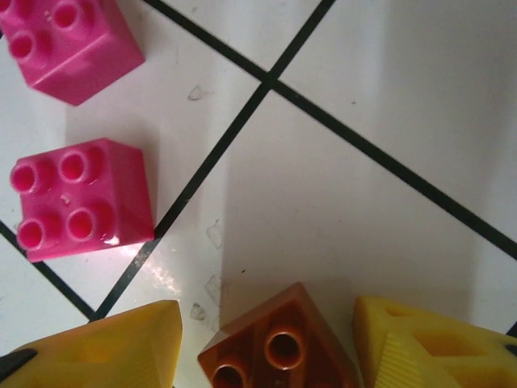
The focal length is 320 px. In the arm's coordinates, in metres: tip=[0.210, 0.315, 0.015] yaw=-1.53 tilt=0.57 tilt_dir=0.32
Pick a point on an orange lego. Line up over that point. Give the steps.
Orange lego: pixel (283, 345)
Going straight down, the gripper lands at: (265, 315)
Offset right in the picture: about 0.007 m
Offset up in the picture: about -0.004 m
Picture right, in the arm's axes = (cos(yaw), sin(yaw)) = (cos(-1.53), sin(-1.53)) = (0.041, -0.999)
Picture up, in the arm's axes = (-sin(yaw), cos(yaw)) = (0.999, 0.041)
Move = offset right * picture right + offset up * picture up = 0.007 * (0.041, -0.999) + (-0.004) * (0.999, 0.041) = (-0.004, -0.007) m
Target = tip + move = (0.210, 0.315) + (-0.004, -0.007) = (0.206, 0.308) m
Distance to move = sqrt((-0.004)^2 + (-0.007)^2) = 0.008 m
Lined up already (within 0.02 m)? 0.008 < 0.02, so yes
